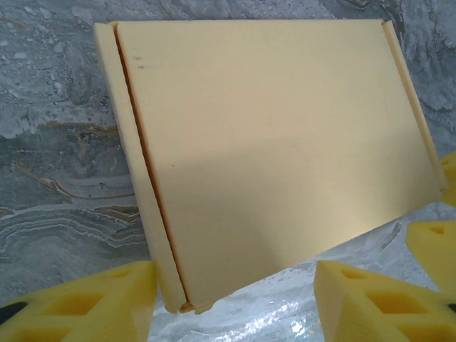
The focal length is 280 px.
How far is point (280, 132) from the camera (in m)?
0.11
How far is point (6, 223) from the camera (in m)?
0.11
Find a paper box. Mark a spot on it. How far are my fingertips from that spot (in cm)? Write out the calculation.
Where the fingertips would meet: at (235, 276), depth ≈ 9.3 cm
Paper box: at (271, 135), depth ≈ 11.3 cm
Ahead = object depth − fingertip depth = 11.3 − 9.3 = 2.0 cm
Right of the fingertips ≈ 1.5 cm
Down from the fingertips ≈ -4.9 cm
Distance = √(ahead² + right² + down²) = √(2.0² + 1.5² + (-4.9)²) = 5.5 cm
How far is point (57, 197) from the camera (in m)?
0.12
